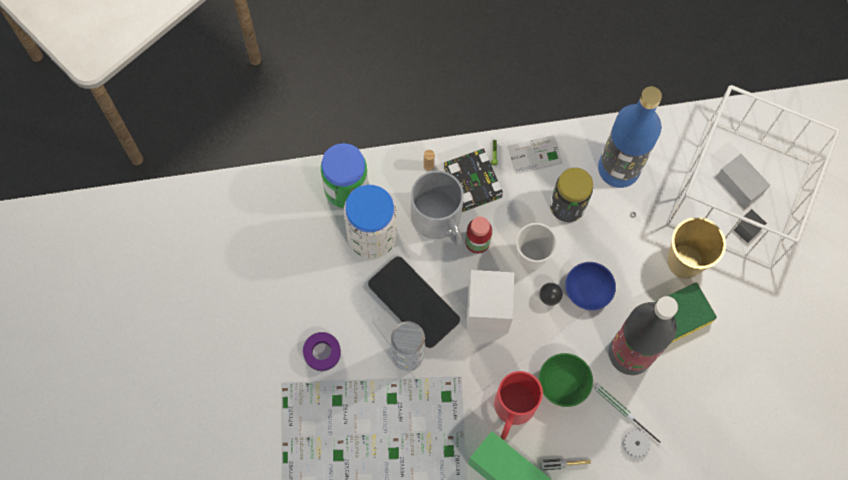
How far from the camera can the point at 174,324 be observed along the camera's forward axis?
81.41 inches

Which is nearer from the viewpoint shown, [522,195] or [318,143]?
[522,195]

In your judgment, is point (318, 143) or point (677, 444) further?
point (318, 143)

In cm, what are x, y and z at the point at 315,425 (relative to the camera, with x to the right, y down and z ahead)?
(-17.7, 30.3, 201.7)

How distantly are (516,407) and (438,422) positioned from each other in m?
0.131

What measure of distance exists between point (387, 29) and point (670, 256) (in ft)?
4.121

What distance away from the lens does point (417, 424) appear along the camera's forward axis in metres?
2.020

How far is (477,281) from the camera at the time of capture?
199.8cm

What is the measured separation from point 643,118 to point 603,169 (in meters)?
0.217

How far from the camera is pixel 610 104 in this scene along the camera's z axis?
118.72 inches

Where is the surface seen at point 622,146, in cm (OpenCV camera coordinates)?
(32.1, -15.1, 199.6)

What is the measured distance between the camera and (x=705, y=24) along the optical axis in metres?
3.087

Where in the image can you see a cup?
[695,247]

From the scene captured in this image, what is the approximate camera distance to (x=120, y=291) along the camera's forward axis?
2.084m

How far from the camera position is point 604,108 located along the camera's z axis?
301.2 centimetres

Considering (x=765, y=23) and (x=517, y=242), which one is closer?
(x=517, y=242)

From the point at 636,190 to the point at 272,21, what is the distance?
4.171 feet

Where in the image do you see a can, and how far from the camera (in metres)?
[407, 346], 1.923 metres

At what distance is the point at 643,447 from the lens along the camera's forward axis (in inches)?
78.87
